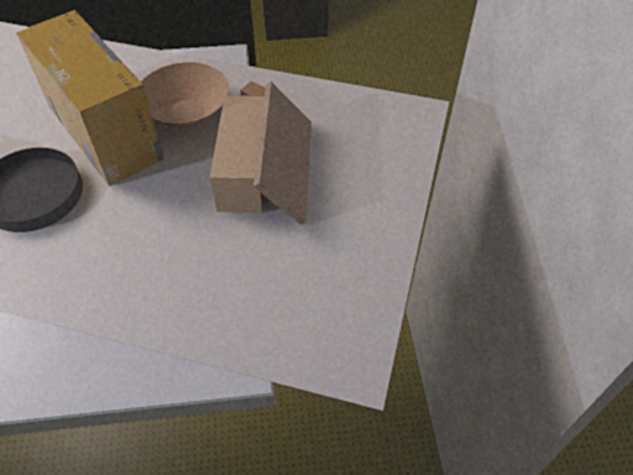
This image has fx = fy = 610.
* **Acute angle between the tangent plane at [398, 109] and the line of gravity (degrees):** 90
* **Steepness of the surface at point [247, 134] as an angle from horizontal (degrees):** 0
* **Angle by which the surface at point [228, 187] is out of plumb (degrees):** 0
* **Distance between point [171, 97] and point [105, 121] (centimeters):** 16
